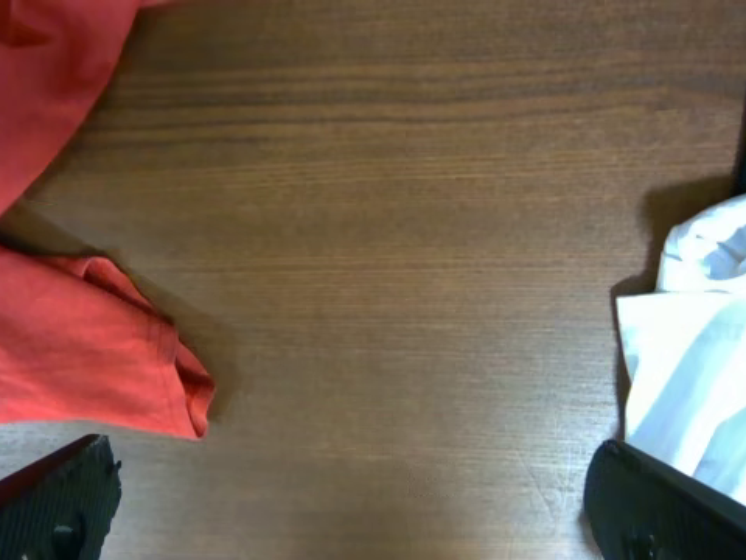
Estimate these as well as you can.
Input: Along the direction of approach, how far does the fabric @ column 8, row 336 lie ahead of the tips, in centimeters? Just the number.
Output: 17.4
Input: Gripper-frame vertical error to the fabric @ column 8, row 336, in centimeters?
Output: 7.9 down
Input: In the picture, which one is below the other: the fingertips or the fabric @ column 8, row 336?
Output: the fingertips
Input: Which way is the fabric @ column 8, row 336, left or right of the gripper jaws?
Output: left
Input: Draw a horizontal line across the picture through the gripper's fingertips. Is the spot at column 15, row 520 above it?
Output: no
